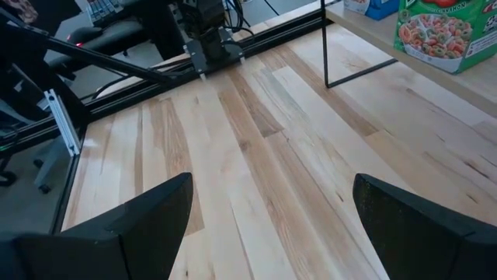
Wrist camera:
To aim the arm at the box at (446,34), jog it 6 inches right and 3 inches up.
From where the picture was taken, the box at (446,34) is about 8 inches away.
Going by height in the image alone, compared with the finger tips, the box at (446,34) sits higher.
